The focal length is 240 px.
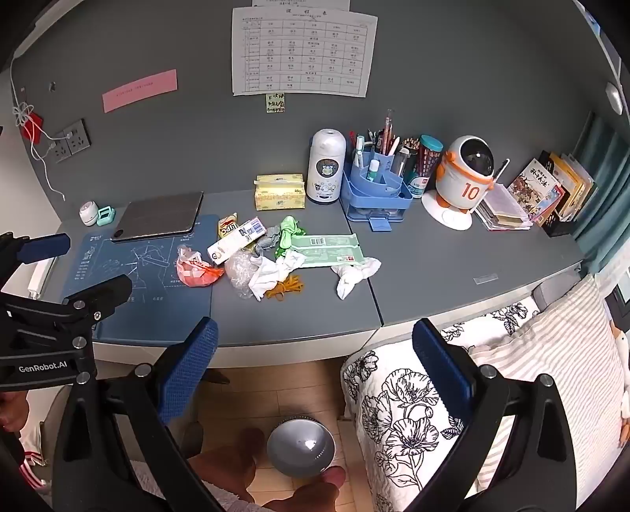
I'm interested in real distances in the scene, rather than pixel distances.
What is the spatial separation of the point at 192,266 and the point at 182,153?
308 millimetres

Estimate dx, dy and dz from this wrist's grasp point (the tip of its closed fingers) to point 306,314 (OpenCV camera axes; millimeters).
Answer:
(-15, 71, 288)

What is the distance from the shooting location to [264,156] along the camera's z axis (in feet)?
1.833

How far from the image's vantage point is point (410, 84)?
439mm

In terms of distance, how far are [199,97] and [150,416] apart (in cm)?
55.8

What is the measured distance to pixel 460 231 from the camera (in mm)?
597

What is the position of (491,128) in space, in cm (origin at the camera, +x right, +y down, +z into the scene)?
(56.2, -39.6, 54.1)

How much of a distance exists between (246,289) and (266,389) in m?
0.763

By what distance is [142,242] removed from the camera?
0.475 m

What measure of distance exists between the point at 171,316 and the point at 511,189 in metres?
1.192

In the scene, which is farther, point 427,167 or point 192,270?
point 427,167

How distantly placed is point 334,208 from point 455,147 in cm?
35.9

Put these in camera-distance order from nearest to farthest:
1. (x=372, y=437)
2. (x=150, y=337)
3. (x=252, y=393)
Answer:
(x=150, y=337) → (x=372, y=437) → (x=252, y=393)

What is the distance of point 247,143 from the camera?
52.1cm

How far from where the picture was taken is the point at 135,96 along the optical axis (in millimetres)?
340

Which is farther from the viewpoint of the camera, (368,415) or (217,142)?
(217,142)

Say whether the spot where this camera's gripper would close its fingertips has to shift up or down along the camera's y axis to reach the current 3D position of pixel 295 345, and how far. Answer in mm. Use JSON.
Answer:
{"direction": "down", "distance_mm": 130}

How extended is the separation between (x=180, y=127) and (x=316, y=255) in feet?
1.418

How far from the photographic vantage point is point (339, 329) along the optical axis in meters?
0.404

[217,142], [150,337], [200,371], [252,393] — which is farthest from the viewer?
[252,393]

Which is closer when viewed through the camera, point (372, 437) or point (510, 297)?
point (372, 437)

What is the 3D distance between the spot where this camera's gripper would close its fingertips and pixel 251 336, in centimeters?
29.2

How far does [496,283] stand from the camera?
0.492 meters

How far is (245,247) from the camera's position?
479 mm

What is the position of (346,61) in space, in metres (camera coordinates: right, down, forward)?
(0.068, -0.403, 0.389)

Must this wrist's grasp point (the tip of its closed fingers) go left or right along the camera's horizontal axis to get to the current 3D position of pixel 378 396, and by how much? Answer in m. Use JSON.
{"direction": "right", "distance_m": 0.132}

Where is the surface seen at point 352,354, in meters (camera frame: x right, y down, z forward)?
(0.093, 0.249, 0.554)
